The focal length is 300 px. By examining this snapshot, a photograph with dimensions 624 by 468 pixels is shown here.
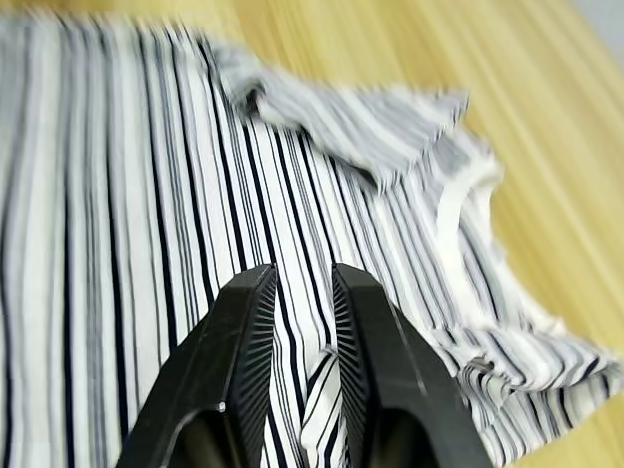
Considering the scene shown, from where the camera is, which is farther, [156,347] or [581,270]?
[581,270]

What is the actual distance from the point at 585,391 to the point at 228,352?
23.3 centimetres

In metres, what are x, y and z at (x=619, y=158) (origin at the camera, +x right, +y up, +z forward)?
(0.426, 0.104, 0.425)

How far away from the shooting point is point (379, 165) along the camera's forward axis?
221 mm

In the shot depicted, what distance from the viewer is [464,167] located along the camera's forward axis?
24.5 cm

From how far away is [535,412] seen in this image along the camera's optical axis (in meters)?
0.17

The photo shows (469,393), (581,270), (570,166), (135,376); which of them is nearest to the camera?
(135,376)

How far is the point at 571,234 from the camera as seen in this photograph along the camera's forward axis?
28.6 cm

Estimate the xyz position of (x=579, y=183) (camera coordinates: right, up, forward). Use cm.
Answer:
(29.6, 5.5, 34.1)

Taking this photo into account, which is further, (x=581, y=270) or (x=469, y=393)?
(x=581, y=270)

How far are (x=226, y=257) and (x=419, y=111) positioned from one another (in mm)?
197

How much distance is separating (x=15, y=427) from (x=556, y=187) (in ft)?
1.41

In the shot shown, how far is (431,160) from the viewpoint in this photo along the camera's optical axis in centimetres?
24.7

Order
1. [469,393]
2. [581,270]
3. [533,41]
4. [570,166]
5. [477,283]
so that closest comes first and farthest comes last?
[469,393]
[477,283]
[581,270]
[570,166]
[533,41]

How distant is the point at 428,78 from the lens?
12.61 inches

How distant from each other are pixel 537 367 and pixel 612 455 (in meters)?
0.10

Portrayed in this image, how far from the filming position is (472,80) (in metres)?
0.36

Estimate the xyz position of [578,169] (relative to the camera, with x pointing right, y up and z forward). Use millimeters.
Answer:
(307, 74, 356)

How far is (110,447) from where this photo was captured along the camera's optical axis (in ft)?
0.34

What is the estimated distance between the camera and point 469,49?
1.288 feet

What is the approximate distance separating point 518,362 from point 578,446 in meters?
0.08

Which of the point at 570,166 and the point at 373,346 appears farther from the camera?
the point at 570,166
